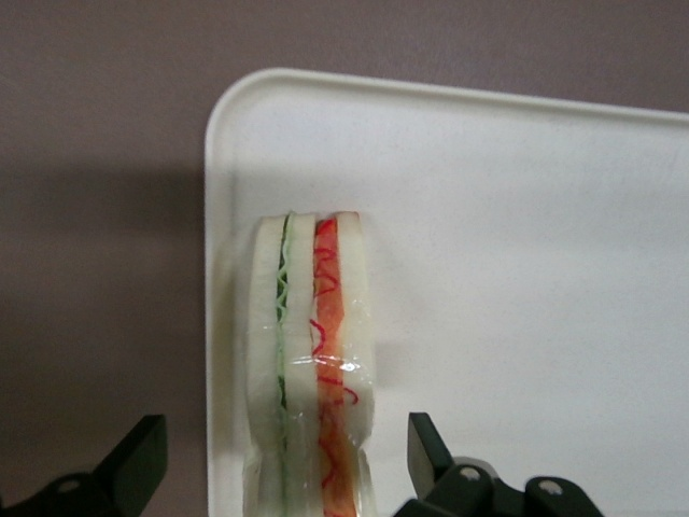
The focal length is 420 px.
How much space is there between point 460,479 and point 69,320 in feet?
0.67

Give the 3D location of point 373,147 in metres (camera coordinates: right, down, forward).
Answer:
(0.012, -0.057, 0.202)

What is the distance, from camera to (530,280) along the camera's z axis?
0.23 m

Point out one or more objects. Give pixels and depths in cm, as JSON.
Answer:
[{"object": "cream tray", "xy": [517, 270], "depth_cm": 22.6}, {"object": "sandwich", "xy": [309, 355], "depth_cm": 14.3}]

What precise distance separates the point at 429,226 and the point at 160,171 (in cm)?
13.4

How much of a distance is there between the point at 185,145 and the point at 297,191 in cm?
5.6

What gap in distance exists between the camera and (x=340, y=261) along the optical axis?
0.16m

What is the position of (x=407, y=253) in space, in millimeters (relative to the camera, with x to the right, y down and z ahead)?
(31, -5, 218)

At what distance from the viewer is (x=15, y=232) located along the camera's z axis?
0.20 metres

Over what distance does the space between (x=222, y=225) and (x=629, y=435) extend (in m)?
0.28

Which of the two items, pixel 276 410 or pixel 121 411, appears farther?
pixel 121 411

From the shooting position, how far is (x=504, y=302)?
23.0cm

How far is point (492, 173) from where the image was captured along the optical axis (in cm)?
21.1

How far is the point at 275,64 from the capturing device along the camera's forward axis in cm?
19.0

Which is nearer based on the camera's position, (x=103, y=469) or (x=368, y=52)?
(x=103, y=469)

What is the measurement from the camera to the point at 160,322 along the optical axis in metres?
0.22

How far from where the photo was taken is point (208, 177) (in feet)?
0.64

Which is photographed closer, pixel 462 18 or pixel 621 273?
pixel 462 18
